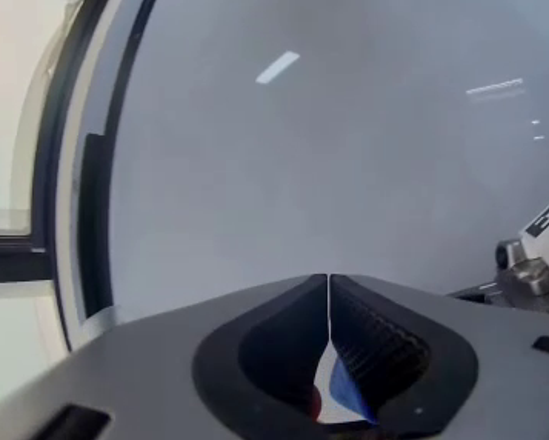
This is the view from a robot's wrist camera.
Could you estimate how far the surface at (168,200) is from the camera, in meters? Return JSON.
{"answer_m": 0.22}
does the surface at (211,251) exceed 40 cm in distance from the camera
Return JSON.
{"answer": false}
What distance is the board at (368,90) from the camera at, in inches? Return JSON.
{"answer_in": 7}
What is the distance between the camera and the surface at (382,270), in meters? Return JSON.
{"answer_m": 0.20}
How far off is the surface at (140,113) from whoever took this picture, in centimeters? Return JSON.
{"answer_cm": 22}
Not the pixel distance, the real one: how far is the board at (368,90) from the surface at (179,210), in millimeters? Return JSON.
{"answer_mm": 213}
